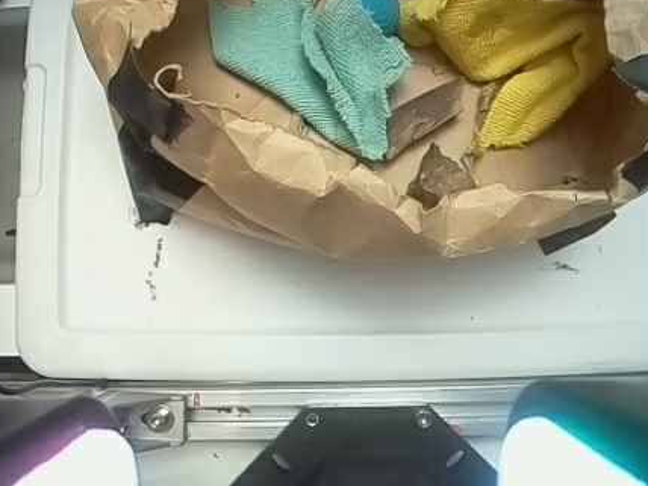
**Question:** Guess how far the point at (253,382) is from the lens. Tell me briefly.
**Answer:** It's 29.2 cm away.

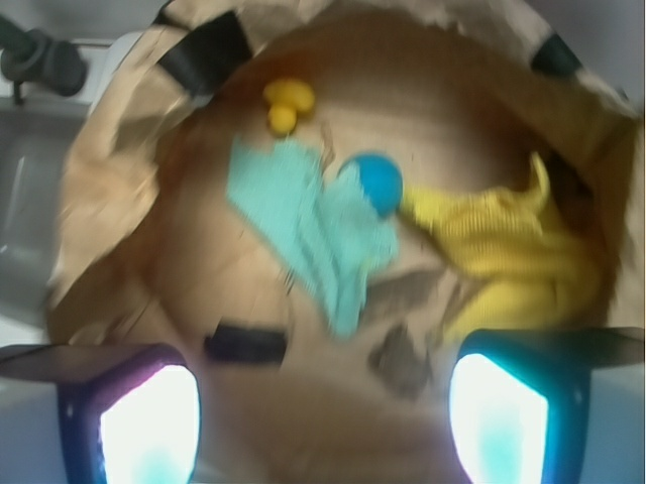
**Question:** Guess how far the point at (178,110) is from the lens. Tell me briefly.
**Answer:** It's 13.6 cm away.

